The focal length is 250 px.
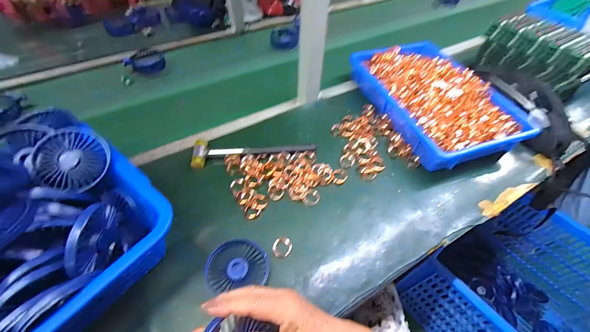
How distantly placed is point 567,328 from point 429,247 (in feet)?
3.415

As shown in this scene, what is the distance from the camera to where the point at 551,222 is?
82.9 cm

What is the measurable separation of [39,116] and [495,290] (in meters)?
1.412

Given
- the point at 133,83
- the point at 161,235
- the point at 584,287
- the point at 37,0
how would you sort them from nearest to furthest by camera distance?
the point at 161,235 → the point at 133,83 → the point at 37,0 → the point at 584,287

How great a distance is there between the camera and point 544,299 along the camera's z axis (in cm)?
94.5

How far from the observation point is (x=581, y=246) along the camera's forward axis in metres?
0.799

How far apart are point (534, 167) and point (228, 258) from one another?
1.960ft

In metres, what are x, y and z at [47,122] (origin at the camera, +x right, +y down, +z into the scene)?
(-0.383, -0.068, 0.389)

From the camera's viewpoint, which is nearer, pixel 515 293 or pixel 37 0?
pixel 37 0

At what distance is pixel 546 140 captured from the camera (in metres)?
0.521

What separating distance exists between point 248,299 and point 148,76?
0.695 meters

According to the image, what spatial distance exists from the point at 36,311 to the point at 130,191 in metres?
0.156

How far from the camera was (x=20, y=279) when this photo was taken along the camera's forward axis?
24.0cm

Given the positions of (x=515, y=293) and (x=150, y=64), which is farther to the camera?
(x=515, y=293)

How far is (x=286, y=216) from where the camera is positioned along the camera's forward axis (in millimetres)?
430

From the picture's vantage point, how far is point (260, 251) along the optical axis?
388mm

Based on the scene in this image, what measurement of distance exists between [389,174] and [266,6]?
801 millimetres

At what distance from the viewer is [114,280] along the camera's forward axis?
0.872ft

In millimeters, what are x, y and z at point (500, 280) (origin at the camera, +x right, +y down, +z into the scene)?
(791, 442, 966)

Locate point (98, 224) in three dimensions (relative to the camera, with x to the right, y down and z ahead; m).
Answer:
(-0.228, 0.068, 0.290)

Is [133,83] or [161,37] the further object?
[161,37]

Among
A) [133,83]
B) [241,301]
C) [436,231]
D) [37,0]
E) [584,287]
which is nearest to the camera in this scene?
[241,301]

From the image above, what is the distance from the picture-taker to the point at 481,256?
99.8cm
